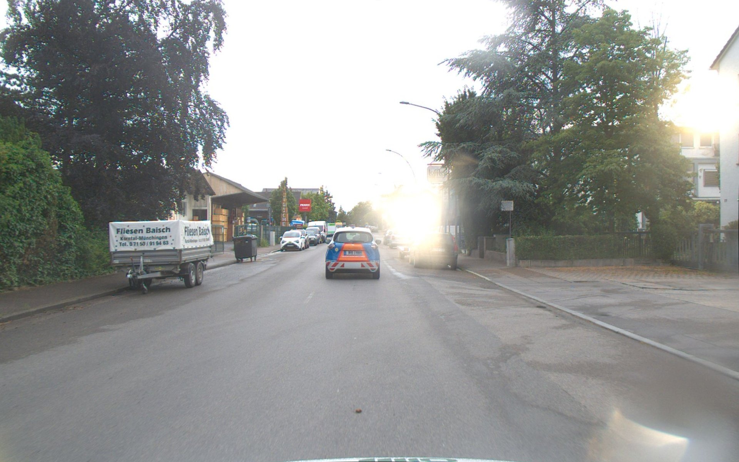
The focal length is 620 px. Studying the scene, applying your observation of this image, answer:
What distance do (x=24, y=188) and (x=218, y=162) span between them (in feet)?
36.9

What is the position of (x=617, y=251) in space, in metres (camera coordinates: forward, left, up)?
(24.36, -9.48, -0.89)

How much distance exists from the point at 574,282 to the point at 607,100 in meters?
10.1

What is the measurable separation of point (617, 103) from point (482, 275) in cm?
858

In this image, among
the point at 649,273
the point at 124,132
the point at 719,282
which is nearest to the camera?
the point at 719,282

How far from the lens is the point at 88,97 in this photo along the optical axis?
2579 centimetres

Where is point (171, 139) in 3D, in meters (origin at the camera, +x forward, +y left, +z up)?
(22.14, 7.28, 2.98)

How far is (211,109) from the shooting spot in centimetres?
2611

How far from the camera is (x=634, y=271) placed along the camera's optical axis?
22.0 m

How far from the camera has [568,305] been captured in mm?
13278

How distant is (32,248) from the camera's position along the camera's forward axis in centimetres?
1575

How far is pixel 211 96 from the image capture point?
83.8ft

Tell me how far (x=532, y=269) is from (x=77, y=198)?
641 inches

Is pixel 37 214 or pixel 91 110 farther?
pixel 91 110

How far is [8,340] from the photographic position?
30.6 ft

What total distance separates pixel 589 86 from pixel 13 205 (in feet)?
68.2

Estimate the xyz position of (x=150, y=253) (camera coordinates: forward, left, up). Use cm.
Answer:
(1610, 583, -64)

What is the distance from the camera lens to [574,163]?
26.3 meters

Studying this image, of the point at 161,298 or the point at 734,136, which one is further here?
the point at 734,136

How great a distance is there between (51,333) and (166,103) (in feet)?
48.3

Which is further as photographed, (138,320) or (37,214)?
(37,214)

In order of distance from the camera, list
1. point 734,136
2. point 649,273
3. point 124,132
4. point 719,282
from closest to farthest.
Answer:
point 719,282, point 649,273, point 124,132, point 734,136

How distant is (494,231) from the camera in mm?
33511
